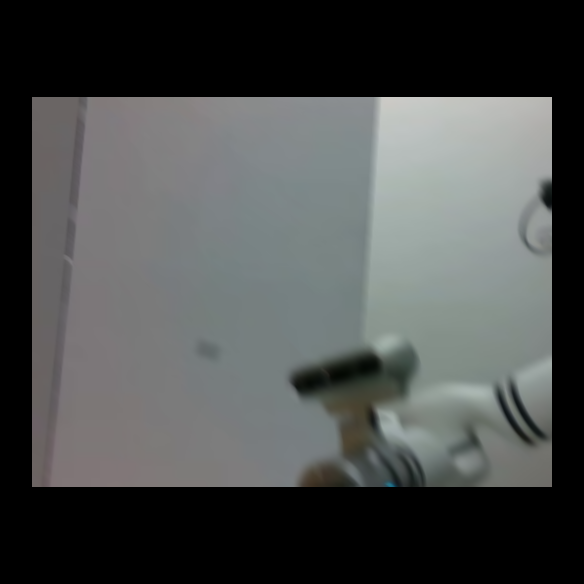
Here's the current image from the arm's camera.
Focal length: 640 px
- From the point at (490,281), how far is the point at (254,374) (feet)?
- Roughly 5.7ft
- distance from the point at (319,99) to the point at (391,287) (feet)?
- Roughly 5.3ft
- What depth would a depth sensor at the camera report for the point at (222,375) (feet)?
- Roughly 2.7ft
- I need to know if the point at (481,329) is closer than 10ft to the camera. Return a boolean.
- True
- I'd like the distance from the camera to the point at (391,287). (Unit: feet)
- Roughly 7.9ft
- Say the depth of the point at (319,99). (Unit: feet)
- Roughly 2.8ft
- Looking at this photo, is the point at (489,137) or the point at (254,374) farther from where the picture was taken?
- The point at (489,137)
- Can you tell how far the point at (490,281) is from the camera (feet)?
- Roughly 7.8ft
